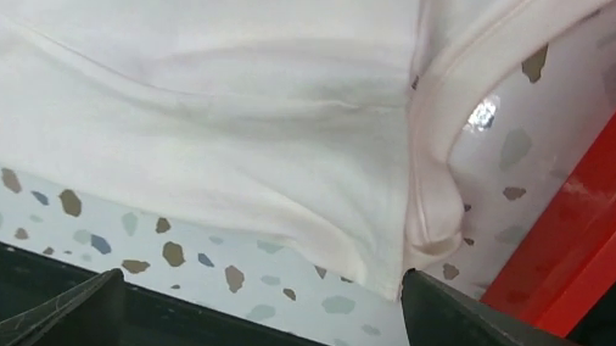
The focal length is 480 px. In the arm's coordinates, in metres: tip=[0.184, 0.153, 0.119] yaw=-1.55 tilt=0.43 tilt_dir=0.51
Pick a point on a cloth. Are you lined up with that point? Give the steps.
Cloth: pixel (212, 72)
Going straight down, the gripper lands at: (309, 152)
Offset right in the image ≈ -0.049 m
Offset up in the image ≈ 0.038 m
Image right, in the arm's axes = (cos(yaw), sin(yaw)) = (cos(-1.55), sin(-1.55)) = (0.021, -1.000)
Image up, in the arm's axes = (-sin(yaw), cos(yaw)) = (1.000, 0.021)
Move = offset right × image right + offset up × image up = -0.049 × (0.021, -1.000) + 0.038 × (1.000, 0.021) = (0.037, 0.050) m
Goal = tip + move = (0.184, 0.153) + (0.037, 0.050) = (0.221, 0.203) m
Length of the move = √(0.037² + 0.050²) = 0.062 m
Lined up (within 0.02 m)? 0.062 ≥ 0.02, so no
